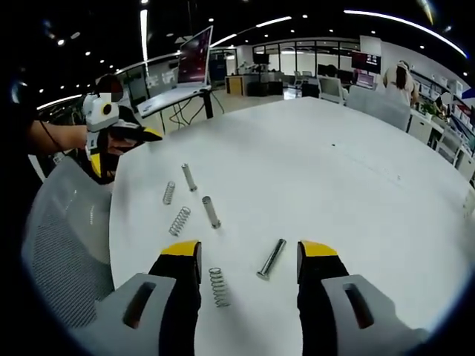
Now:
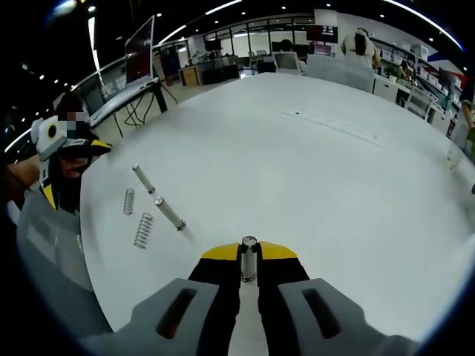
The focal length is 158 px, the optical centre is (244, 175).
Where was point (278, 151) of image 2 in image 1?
[312, 178]
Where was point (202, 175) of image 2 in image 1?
[243, 185]
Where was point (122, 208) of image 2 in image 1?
[162, 198]
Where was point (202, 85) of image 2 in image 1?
[246, 96]
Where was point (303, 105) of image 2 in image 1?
[340, 138]
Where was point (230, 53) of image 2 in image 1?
[277, 68]
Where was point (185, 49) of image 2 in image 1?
[233, 57]
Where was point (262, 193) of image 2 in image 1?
[292, 211]
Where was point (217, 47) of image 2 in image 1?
[264, 61]
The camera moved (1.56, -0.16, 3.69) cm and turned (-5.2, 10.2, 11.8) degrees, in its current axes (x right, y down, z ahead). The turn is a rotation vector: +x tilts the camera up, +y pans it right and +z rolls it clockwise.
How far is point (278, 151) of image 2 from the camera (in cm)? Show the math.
Match in image 1: (312, 178)
Lens distortion: too large to triangulate
Estimated depth: about 27.5 cm
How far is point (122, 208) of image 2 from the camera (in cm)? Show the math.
Match in image 1: (162, 198)
Lens distortion: too large to triangulate
Estimated depth: about 22.0 cm
